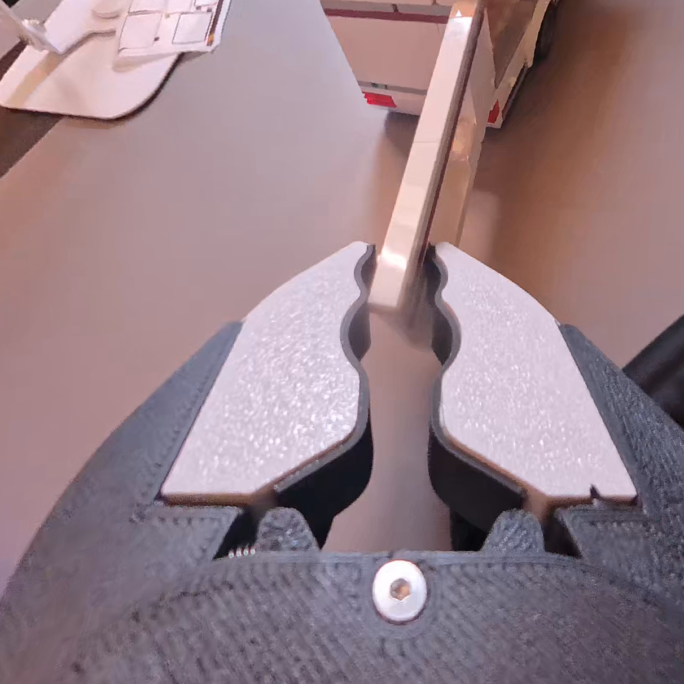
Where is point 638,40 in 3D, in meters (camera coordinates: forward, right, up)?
(0.171, 0.134, 0.136)

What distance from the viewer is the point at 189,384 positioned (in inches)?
3.40

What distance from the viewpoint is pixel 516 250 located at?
171mm

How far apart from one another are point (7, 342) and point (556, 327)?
11.19 inches

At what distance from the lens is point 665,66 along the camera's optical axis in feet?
0.54

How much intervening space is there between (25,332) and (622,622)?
29.6 centimetres

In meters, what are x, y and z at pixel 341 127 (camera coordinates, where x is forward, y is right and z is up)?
(0.225, 0.001, 0.113)

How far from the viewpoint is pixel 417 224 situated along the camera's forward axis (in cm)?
11.8

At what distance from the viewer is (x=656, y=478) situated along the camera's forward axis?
63 millimetres

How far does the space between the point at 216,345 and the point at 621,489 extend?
0.07 metres

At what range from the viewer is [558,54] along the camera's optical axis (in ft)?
0.61

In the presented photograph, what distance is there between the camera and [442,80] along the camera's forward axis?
121mm

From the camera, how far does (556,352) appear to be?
8.4 centimetres

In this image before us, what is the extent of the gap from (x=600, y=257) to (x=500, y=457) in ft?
0.41

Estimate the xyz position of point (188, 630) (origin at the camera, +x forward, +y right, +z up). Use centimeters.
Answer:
(5.4, -1.5, -2.9)

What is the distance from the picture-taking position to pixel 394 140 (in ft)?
0.69
